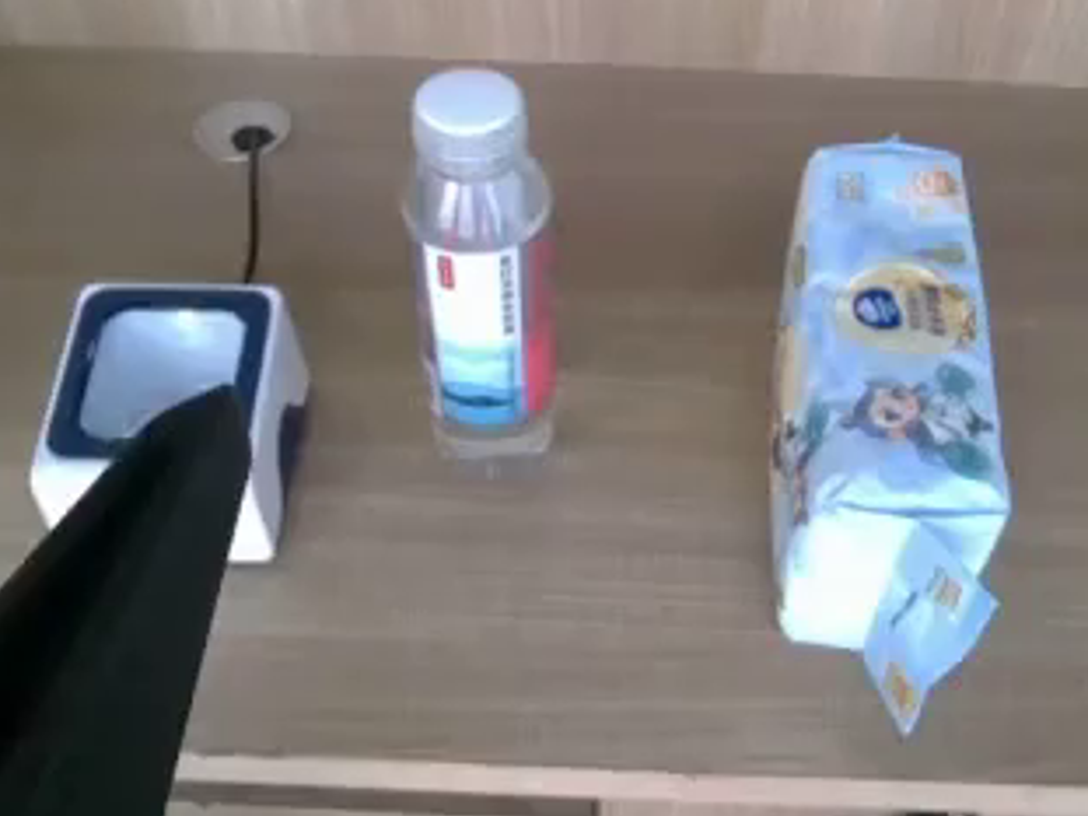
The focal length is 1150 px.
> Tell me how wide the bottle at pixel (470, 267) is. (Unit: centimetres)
About 5.2 cm
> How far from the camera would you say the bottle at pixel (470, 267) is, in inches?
About 16.9 in
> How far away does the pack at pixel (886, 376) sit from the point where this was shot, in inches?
About 19.0 in
